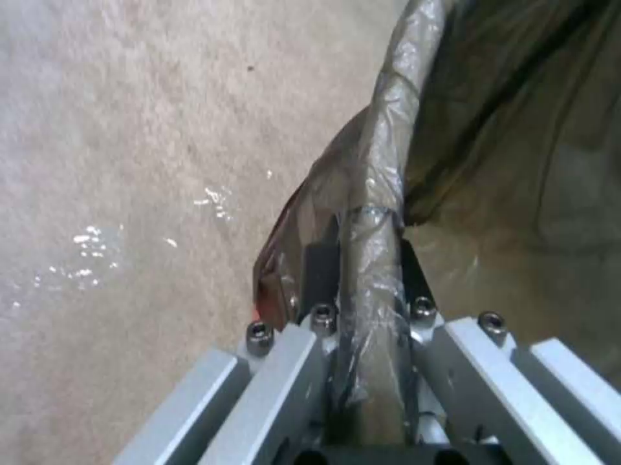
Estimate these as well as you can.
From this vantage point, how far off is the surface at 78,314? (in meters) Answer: 0.30m.
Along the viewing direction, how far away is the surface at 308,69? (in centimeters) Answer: 52cm.
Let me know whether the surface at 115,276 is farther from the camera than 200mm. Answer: Yes.
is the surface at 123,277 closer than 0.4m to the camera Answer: Yes.
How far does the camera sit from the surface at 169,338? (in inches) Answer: 13in.
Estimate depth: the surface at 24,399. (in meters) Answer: 0.28m.
